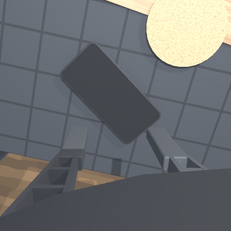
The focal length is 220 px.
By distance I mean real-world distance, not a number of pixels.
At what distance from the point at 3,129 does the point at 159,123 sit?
23.6cm

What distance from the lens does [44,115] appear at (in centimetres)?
32.0

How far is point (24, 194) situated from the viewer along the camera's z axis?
0.067m

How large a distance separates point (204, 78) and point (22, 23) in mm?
261

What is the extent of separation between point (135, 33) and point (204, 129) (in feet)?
0.561

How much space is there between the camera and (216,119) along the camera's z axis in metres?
0.326

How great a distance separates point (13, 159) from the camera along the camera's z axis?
40.77 inches

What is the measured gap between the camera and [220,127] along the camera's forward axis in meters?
0.329

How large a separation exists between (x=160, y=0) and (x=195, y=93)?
0.134m

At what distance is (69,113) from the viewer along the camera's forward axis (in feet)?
1.051

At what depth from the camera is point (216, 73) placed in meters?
0.307

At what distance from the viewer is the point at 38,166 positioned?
104.8 cm

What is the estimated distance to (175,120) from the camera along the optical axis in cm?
32.6

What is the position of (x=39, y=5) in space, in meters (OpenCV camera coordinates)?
(-0.100, -0.145, 0.278)

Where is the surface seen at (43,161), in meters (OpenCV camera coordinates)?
(-0.345, 0.219, 1.040)

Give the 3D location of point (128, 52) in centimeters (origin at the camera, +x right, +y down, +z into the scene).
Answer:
(1.7, -8.7, 29.7)
